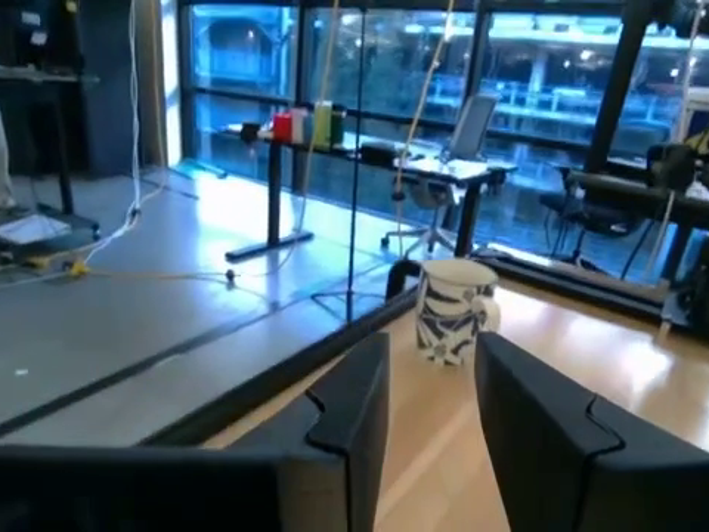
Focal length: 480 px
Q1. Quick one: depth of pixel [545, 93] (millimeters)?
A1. Approximately 3190 millimeters.

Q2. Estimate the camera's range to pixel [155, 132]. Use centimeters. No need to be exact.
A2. Approximately 451 centimeters.

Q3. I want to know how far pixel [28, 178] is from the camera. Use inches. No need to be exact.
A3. Approximately 141 inches.

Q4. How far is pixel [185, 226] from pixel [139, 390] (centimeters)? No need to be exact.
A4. Approximately 187 centimeters.

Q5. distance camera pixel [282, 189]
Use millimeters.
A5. Approximately 3925 millimeters.

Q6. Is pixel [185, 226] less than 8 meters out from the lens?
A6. Yes.

